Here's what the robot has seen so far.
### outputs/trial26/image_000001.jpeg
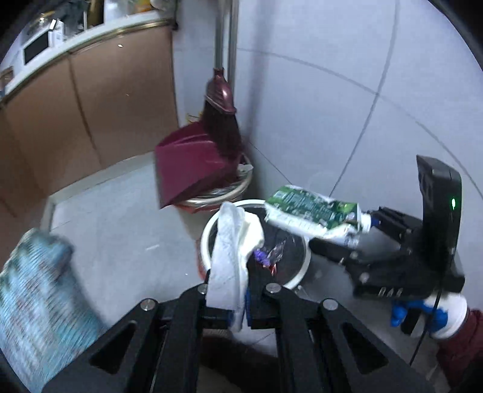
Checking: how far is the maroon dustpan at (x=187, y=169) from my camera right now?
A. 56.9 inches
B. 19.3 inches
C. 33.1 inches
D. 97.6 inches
B
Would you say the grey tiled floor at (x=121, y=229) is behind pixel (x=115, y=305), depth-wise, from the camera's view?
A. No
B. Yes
B
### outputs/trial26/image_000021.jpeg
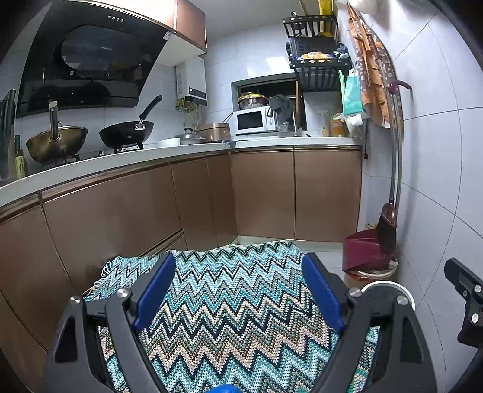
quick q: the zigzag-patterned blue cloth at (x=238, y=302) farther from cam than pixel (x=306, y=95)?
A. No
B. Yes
A
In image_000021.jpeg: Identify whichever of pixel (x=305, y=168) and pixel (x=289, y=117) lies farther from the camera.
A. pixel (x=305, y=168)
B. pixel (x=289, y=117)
B
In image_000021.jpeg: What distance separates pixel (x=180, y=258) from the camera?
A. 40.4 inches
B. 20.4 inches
B
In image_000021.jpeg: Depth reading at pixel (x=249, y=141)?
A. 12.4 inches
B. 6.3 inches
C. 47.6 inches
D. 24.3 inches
C
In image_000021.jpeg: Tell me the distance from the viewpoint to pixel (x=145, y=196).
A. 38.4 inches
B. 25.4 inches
B
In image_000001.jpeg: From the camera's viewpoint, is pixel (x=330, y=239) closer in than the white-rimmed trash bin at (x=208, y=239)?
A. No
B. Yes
B
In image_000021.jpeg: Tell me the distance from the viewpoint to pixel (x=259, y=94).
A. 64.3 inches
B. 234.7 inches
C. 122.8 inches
A
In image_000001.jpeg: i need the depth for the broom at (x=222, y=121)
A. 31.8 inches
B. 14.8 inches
B
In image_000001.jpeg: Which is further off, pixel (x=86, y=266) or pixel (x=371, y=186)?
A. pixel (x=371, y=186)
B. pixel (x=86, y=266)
B
